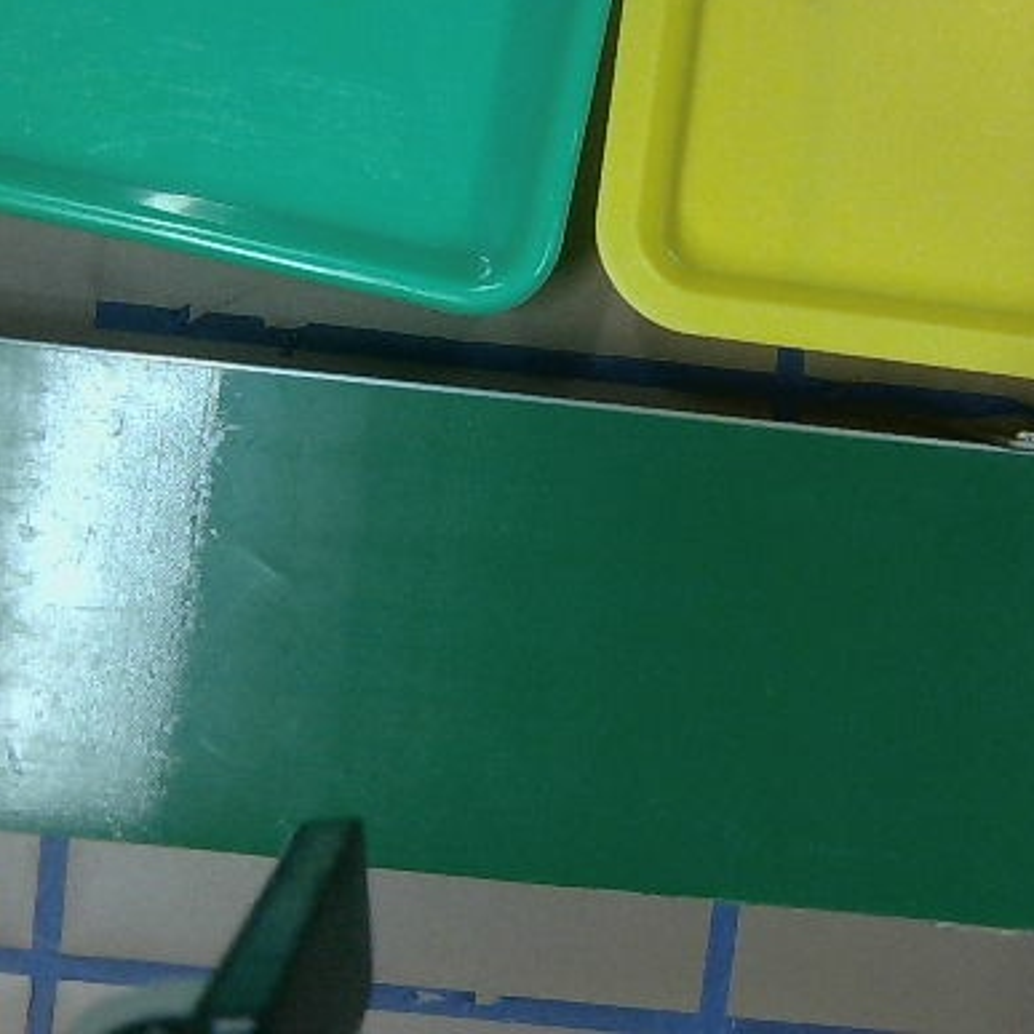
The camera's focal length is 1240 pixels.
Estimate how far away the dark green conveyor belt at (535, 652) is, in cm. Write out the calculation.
Actual span ≈ 14.6 cm
Edge pixels: (512, 878), (562, 406)
Span in pixels = √((562 - 512)² + (878 - 406)²) = 475 px
Distance = focal length · actual span / span in pixels = 1240 · 14.6 / 475 = 38.1 cm
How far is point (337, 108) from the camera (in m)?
0.436
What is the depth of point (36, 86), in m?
0.435
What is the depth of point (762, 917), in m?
0.453
